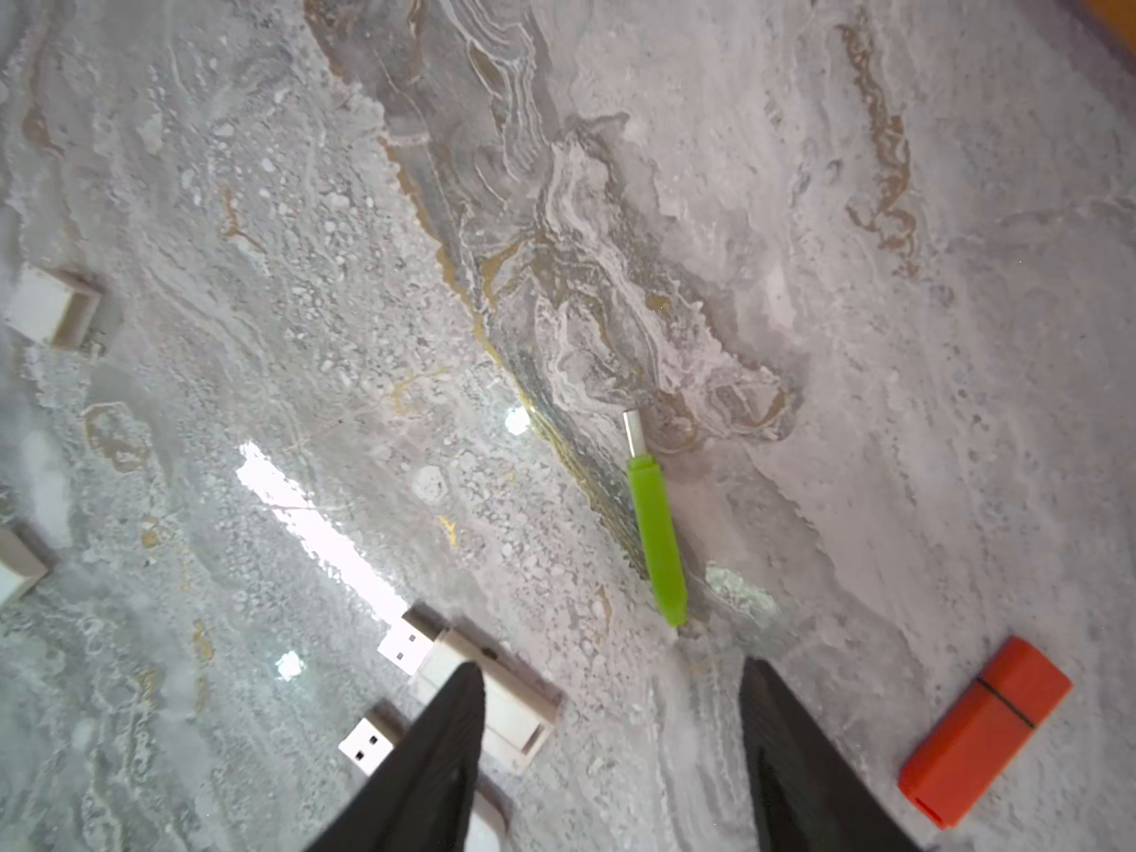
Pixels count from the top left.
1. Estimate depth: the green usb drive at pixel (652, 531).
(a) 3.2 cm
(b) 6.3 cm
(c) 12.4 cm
c
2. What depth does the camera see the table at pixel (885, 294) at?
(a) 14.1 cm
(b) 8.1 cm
a
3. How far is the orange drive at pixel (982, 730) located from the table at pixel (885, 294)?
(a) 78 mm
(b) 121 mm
b
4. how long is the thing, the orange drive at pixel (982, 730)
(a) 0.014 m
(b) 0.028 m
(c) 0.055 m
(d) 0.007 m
c
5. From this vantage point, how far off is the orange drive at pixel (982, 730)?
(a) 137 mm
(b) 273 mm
a
